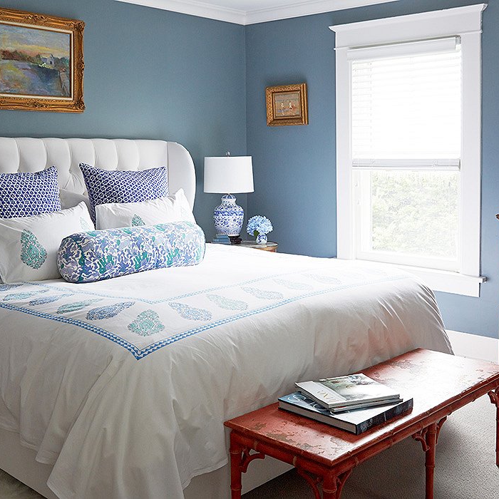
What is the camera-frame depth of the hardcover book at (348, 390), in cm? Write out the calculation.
Opposite edges: (295, 384), (400, 399)
Real size across the view ~ 36.9 cm
Size in pixels = sqrt((400 - 295)**2 + (399 - 384)**2) = 106 px
Focal length ~ 700 px
Distance from the camera = focal length * real size / size in pixels = 700 * 36.9 / 106 = 243.7 cm
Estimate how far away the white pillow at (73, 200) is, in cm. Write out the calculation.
Opposite edges: (59, 199), (88, 199)
Real size across the view ~ 16.9 cm
Size in pixels = 88 - 59 = 29 px
Distance from the camera = focal length * real size / size in pixels = 700 * 16.9 / 29 = 407.9 cm
